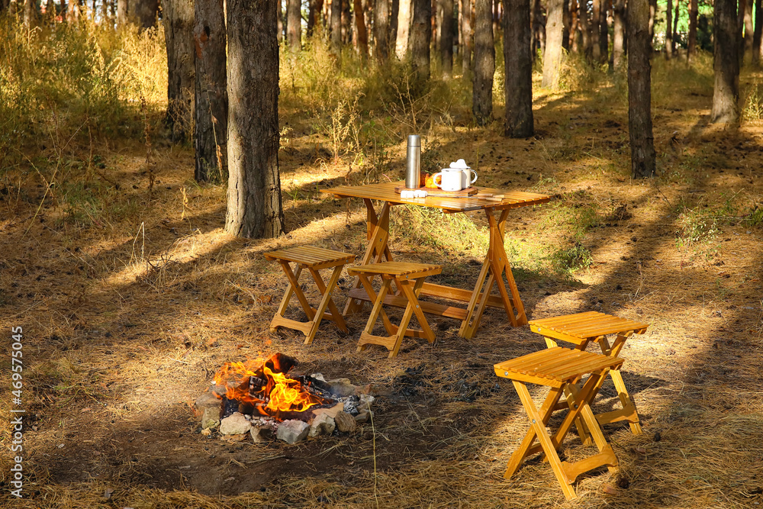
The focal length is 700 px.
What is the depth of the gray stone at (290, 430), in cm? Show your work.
Opposite edges: (276, 431), (309, 431)
Real size ≈ 17.9 cm
Size in pixels = 309 - 276 = 33 px
Distance = focal length * real size / size in pixels = 700 * 17.9 / 33 = 379.7 cm
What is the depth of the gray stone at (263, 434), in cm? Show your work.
Opposite edges: (249, 432), (273, 432)
Real size ≈ 13.0 cm
Size in pixels = 273 - 249 = 24 px
Distance = focal length * real size / size in pixels = 700 * 13.0 / 24 = 379.2 cm
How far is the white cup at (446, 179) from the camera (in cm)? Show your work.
Opposite edges: (433, 179), (462, 179)
Real size ≈ 22.8 cm
Size in pixels = 462 - 433 = 29 px
Distance = focal length * real size / size in pixels = 700 * 22.8 / 29 = 550.3 cm
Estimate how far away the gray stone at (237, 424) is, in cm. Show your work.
Opposite edges: (220, 423), (251, 423)
Real size ≈ 17.2 cm
Size in pixels = 251 - 220 = 31 px
Distance = focal length * real size / size in pixels = 700 * 17.2 / 31 = 388.4 cm
